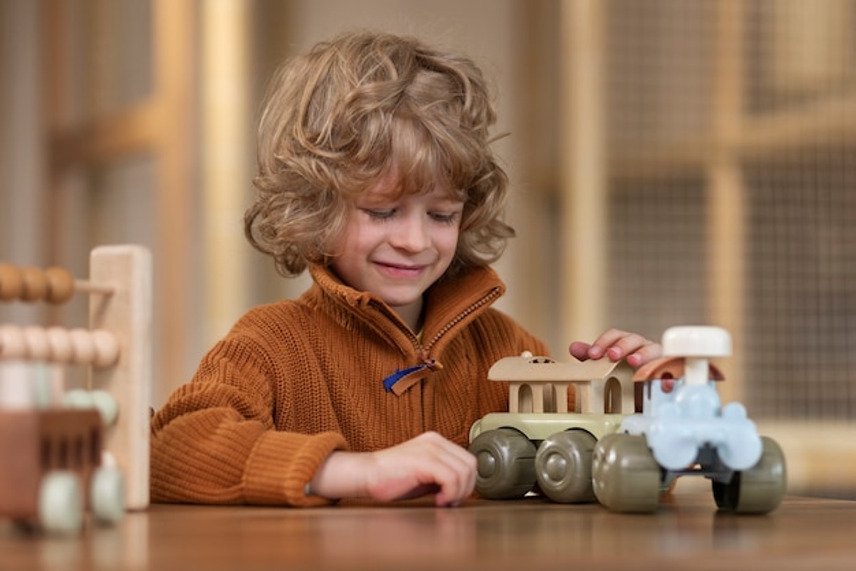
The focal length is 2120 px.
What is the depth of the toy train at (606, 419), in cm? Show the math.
Edge pixels: (468, 449), (781, 449)
Actual size ≈ 20.5 cm
Size in the image = 781 − 468 = 313 px
Distance from the camera = focal length × actual size ÷ size in the image = 2120 × 20.5 ÷ 313 = 138.8 cm
